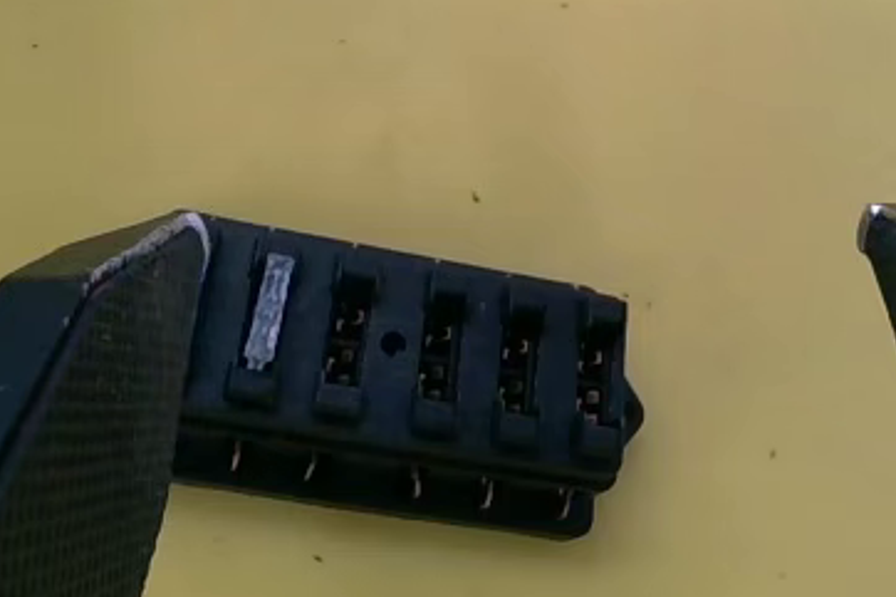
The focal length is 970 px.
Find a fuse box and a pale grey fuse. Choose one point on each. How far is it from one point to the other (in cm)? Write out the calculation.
Fuse box: pixel (402, 367), depth: about 17.6 cm
Pale grey fuse: pixel (261, 308), depth: about 16.9 cm
Gap across the image: about 2.7 cm
Depth gap = 17.6 - 16.9 = 0.7 cm
Total distance = sqrt(gap across the image^2 + depth gap^2) = sqrt(2.7^2 + 0.7^2) = 2.8 cm
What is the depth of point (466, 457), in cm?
17.2
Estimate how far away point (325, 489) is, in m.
0.18
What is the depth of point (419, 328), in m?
0.18
